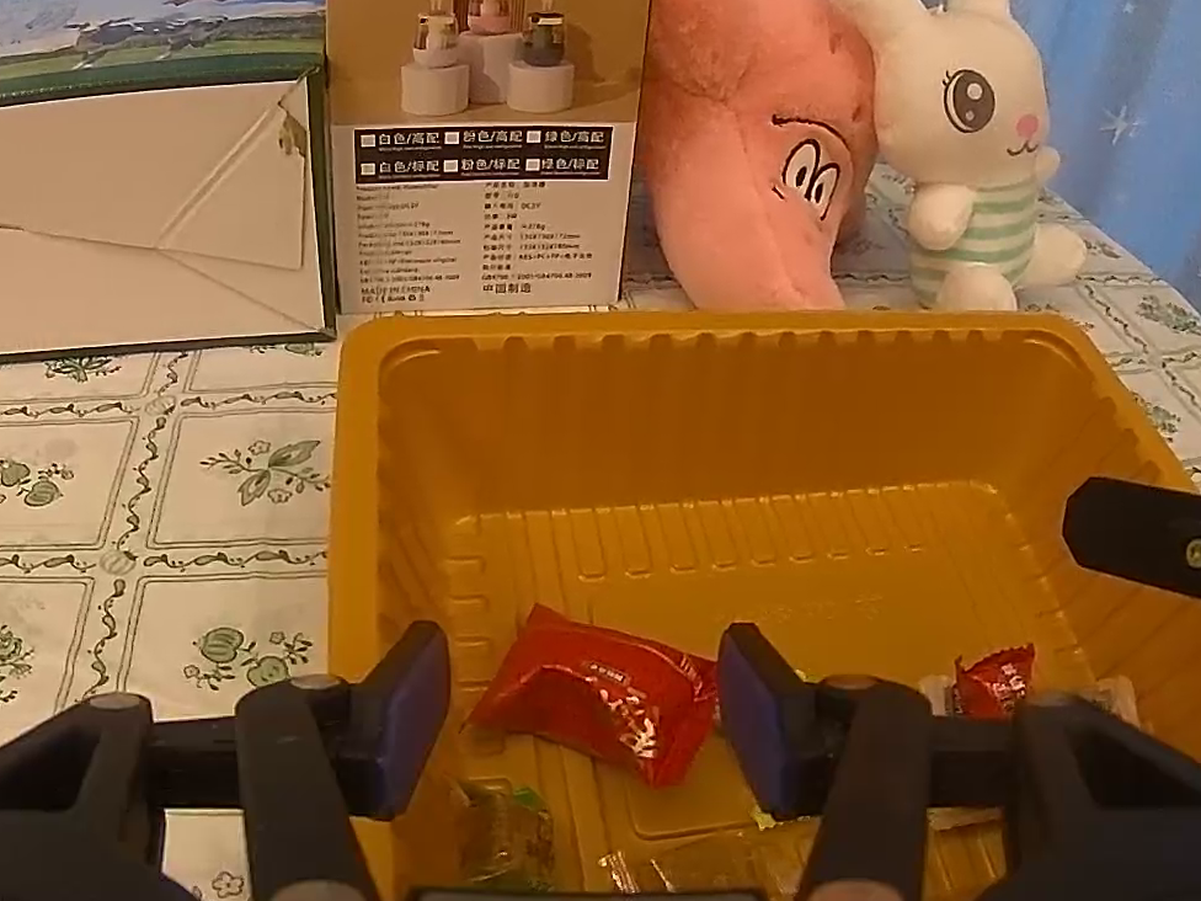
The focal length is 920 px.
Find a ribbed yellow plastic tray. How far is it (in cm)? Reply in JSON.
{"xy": [841, 481], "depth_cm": 33.7}
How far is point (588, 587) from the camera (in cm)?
29.7
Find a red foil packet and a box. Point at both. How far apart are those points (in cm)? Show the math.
Red foil packet: pixel (622, 698), depth ≈ 23.3 cm
Box: pixel (485, 48), depth ≈ 35.1 cm
Offset across the image ≈ 22.9 cm
Depth offset = 35.1 − 23.3 = 11.8 cm
Straight-line distance = √(offset across the image² + depth offset²) = √(22.9² + 11.8²) = 25.8 cm
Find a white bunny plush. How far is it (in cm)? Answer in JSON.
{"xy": [964, 99], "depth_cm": 38.1}
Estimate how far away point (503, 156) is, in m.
0.382
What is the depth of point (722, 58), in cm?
38.9
